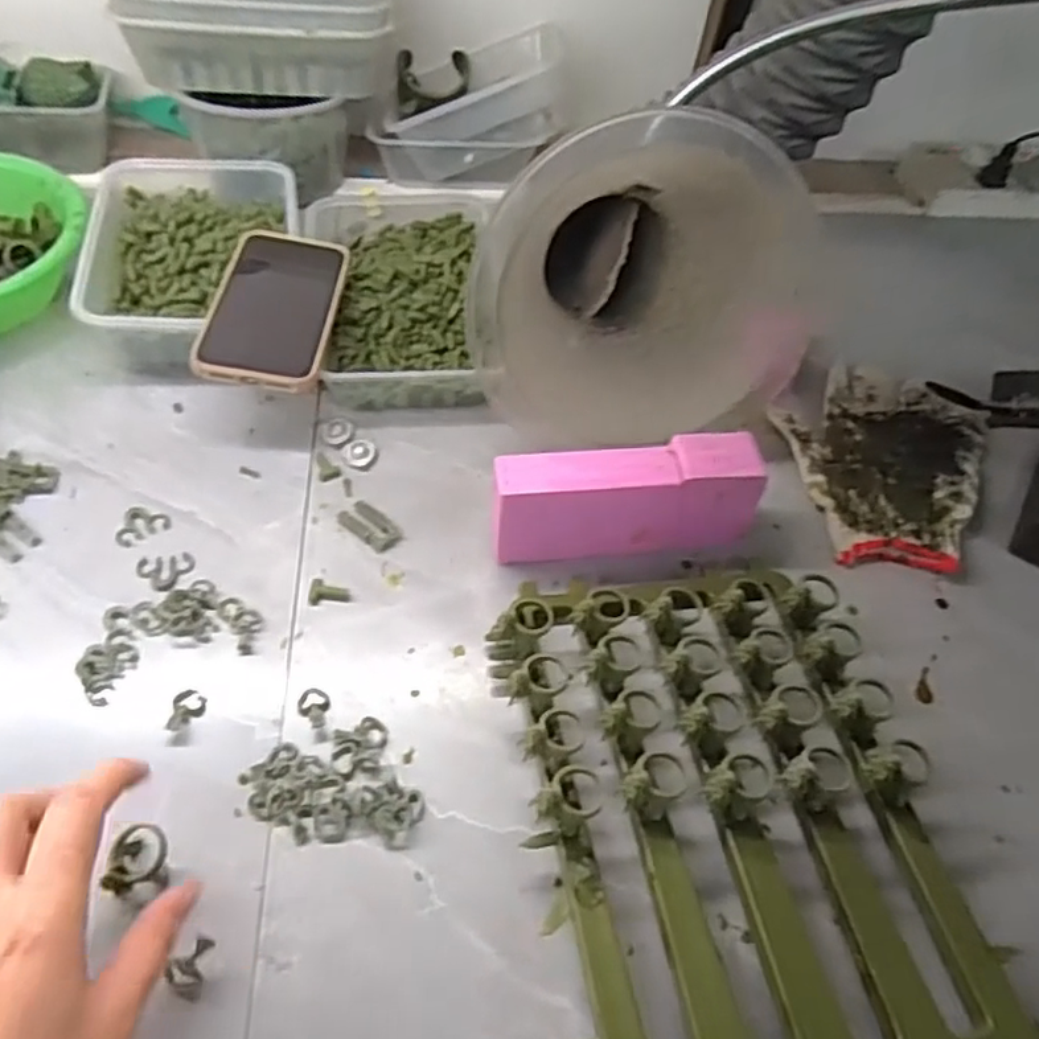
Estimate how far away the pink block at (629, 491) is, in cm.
49.8
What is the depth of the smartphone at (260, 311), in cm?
54.7
